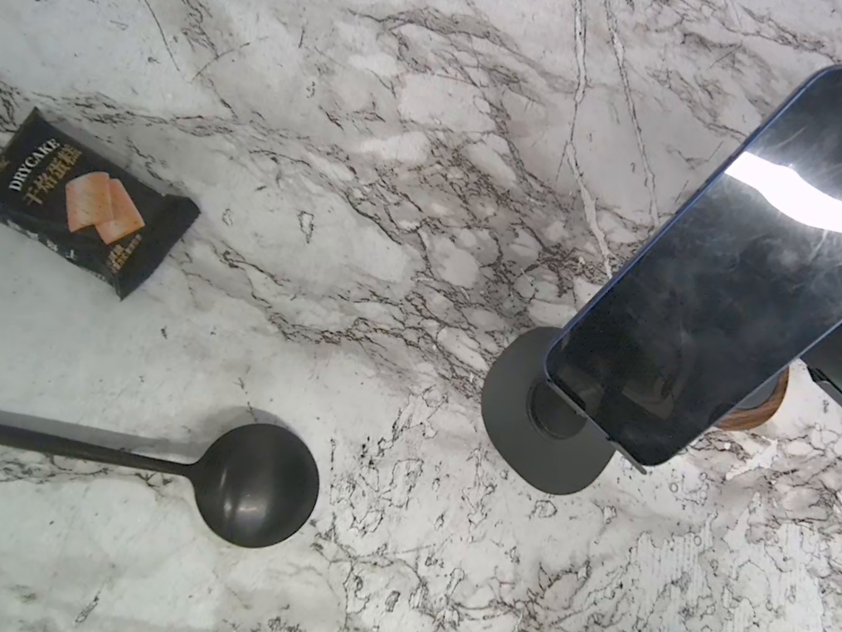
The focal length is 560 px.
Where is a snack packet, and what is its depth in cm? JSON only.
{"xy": [48, 188], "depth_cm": 22.9}
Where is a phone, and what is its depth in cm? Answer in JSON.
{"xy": [834, 198], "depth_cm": 19.0}
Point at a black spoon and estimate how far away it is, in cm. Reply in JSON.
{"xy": [253, 475], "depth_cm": 23.1}
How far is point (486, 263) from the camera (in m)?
0.306
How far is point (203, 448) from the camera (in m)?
0.243
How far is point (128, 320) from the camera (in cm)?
24.4
